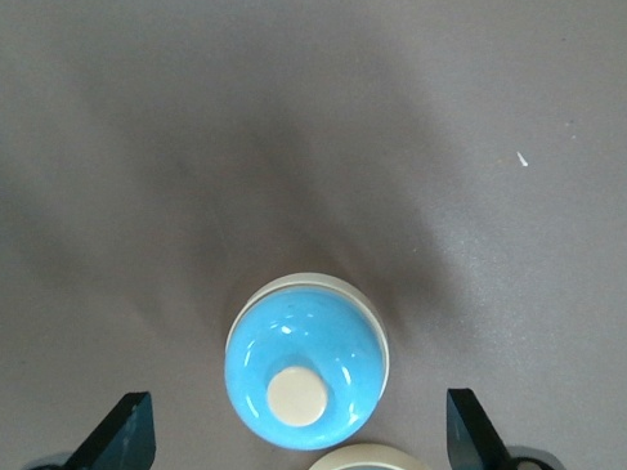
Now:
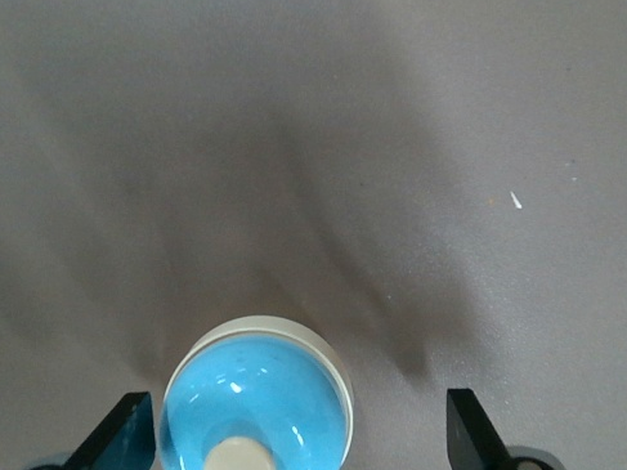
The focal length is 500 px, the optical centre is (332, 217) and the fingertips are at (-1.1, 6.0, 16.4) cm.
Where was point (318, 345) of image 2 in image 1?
[355, 294]
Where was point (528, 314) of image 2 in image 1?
[538, 260]
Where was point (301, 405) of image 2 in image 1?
[345, 342]
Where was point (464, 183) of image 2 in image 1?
[475, 146]
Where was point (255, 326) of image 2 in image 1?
[301, 280]
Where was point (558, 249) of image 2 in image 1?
[562, 200]
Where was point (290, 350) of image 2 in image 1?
[332, 299]
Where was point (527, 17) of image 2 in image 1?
out of view
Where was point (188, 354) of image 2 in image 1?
[245, 307]
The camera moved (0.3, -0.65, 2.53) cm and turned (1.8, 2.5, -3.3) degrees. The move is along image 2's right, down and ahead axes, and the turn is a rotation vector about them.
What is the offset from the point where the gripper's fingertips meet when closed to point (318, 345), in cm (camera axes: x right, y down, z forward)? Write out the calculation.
Match in image 1: (355, 294)
Lens distortion: small
Without the rotation = (355, 294) rotated by (-1.8, -2.5, 3.3) degrees = (328, 311)
Disparity in y = 311 - 345 = -34 px
Pixels from centre = 311 - 217 = 94 px
Depth = (focal length * move down - pixels from centre * move ahead) / disparity = (500 * (-0.65) - 94 * 2.53) / (-34) = (-325 - 237.82) / (-34) = -562.82 / (-34) = 16.6 cm
Right of the camera = (x - centre x) * depth / focal length = (318 - 332) * 16.6 / 500 = -0.5 cm
Down from the camera = (y - centre y) * depth / focal length = (345 - 217) * 16.6 / 500 = 4.2 cm
From the fingertips = (right, down, depth) - fingertips = (-0.5, 4.2, 16.6) - (-1.1, 6.0, 16.4) = (0.6, -1.8, 0.2) cm
Between the fingers? maybe
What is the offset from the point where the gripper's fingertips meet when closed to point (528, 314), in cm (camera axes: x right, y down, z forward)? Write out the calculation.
Match in image 1: (538, 260)
Lens distortion: small
Without the rotation = (538, 260) rotated by (-1.8, -2.5, 3.3) degrees = (510, 286)
Disparity in y = 286 - 314 = -28 px
Pixels from centre = 286 - 217 = 69 px
Depth = (focal length * move down - pixels from centre * move ahead) / disparity = (500 * (-0.65) - 69 * 2.53) / (-28) = (-325 - 174.57) / (-28) = -499.57 / (-28) = 17.8 cm
Right of the camera = (x - centre x) * depth / focal length = (528 - 332) * 17.8 / 500 = 7.0 cm
Down from the camera = (y - centre y) * depth / focal length = (314 - 217) * 17.8 / 500 = 3.5 cm
From the fingertips = (right, down, depth) - fingertips = (7.0, 3.5, 17.8) - (-1.1, 6.0, 16.4) = (8.1, -2.5, 1.4) cm
Between the fingers? no
